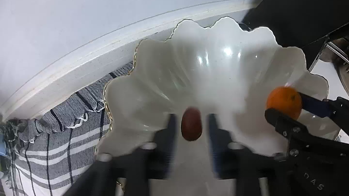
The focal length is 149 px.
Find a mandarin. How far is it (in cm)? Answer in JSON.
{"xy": [284, 102], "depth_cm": 13.4}
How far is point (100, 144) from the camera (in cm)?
9.9
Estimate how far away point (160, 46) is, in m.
0.169
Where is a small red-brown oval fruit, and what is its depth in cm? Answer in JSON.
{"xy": [191, 127], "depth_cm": 11.2}
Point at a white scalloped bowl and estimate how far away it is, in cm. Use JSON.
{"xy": [218, 66], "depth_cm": 21.0}
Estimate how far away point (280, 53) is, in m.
0.195
